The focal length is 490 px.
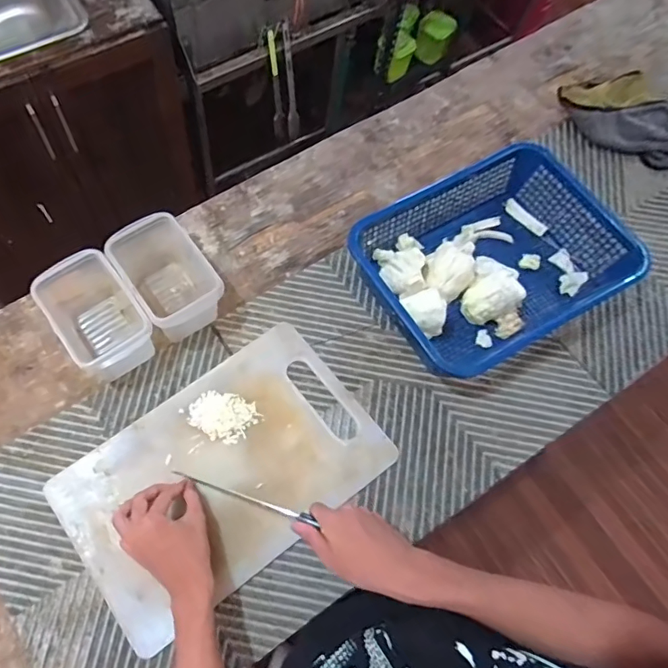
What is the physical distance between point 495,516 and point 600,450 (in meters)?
0.51

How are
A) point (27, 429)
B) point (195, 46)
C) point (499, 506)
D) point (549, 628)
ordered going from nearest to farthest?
point (549, 628)
point (27, 429)
point (195, 46)
point (499, 506)

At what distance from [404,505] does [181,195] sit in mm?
1241

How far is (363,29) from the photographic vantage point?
146.3cm

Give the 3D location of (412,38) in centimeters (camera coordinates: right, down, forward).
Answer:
(20.7, -82.9, 153.5)

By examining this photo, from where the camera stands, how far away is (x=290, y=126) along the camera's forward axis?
146.4 centimetres

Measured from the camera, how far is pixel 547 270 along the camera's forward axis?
2.619ft

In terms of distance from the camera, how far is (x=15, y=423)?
0.61 metres

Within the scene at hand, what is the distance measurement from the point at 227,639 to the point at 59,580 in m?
0.21

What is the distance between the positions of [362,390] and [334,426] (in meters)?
0.07

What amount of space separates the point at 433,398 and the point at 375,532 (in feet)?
0.79

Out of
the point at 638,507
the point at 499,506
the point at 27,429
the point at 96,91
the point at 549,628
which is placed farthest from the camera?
the point at 638,507

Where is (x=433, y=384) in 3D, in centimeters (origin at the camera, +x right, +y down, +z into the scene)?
(13.2, 7.3, 70.7)

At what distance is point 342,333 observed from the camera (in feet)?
2.37

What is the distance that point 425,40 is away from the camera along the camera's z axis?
5.192 ft

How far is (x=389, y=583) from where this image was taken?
0.48 m

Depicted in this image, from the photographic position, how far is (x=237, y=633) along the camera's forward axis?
1.765 ft

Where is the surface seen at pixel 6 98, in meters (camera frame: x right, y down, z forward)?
(-0.722, -0.517, 1.044)

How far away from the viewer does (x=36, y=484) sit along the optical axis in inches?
22.60

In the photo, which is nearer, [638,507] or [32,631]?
[32,631]

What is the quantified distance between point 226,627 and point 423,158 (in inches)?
29.89

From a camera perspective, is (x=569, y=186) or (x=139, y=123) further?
(x=139, y=123)

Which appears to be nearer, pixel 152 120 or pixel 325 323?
pixel 325 323
